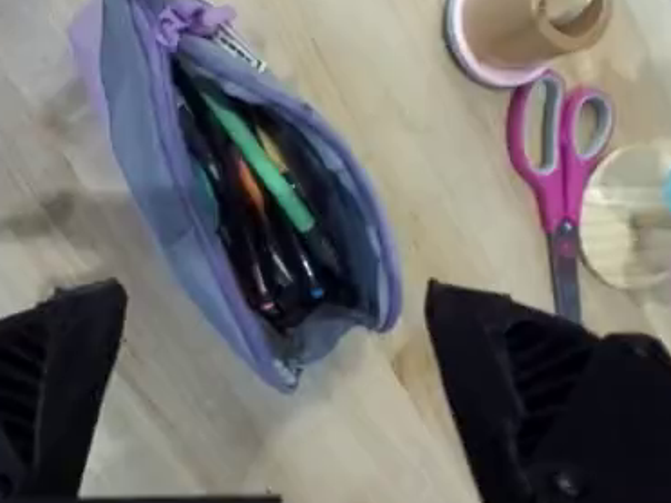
How far is the green pen at [261, 160] to the spot at pixel [534, 326]? I need it in mm. -> 206 millimeters
How far is the bag at [160, 174] to the spot at pixel [621, 322]? I need it in mm. -> 362 millimeters
How far is the spot at pixel [539, 357] to the pink-rimmed tape roll at [521, 15]? I need it in mm. -> 269 millimeters
How far is the spot at pixel [76, 111] to the spot at pixel [400, 142]? I need it in mm. -> 192 millimeters
How far is the spot at pixel [617, 208] to the spot at pixel [116, 84]? I need it in mm. -> 345 millimeters
camera to the bag at [160, 174] distance pls
I need it in mm. -> 273 millimeters
closest to cam between the green pen at [261, 160] and the spot at pixel [617, 208]? -> The green pen at [261, 160]
